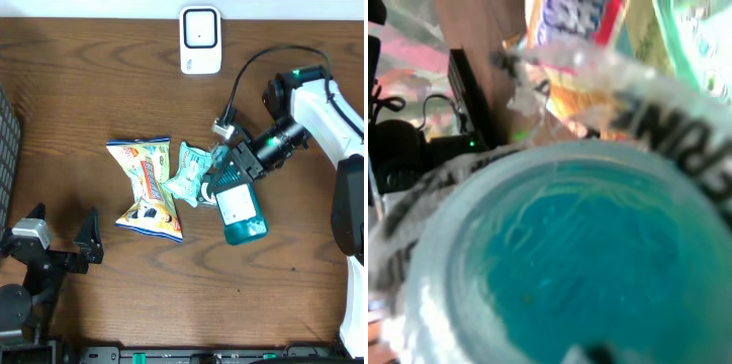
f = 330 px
sensor-to-pixel <574, 16> distance	5.9 inches
pixel <653, 70> depth from viewpoint	6.4 inches
sensor-to-pixel <475, 152> distance	18.0 inches
depth to pixel <453, 143>	17.6 inches
